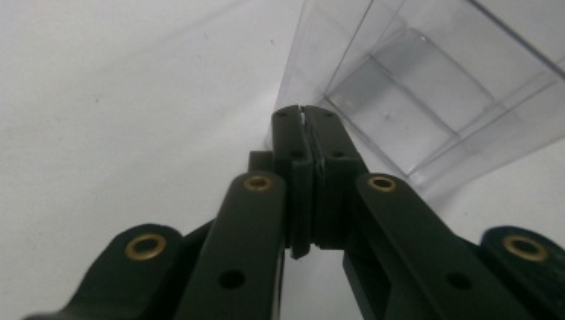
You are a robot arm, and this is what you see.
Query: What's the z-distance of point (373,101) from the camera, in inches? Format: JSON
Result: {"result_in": 6.7}
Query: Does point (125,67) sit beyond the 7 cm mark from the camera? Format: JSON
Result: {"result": true}
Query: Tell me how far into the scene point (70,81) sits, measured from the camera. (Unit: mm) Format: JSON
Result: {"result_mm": 145}
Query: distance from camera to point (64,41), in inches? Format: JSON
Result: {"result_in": 6.0}
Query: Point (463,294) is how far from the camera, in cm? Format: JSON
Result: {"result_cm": 5.1}
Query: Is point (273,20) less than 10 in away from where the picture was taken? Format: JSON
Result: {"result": true}
